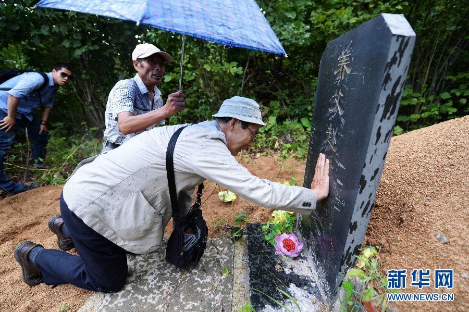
**What is the direct line distance between the white bucket hat at pixel column 241, row 110 and the beige baseball cap at pixel column 149, row 51 in cm?**
87 centimeters

**Which is further into the scene, the beige baseball cap at pixel column 149, row 51 or the black shoulder bag at pixel column 187, row 223?**
the beige baseball cap

**Tell me which of the white bucket hat at pixel column 241, row 110 and the hiking boot at pixel column 27, row 264 sits nearer to the lens.**
the white bucket hat

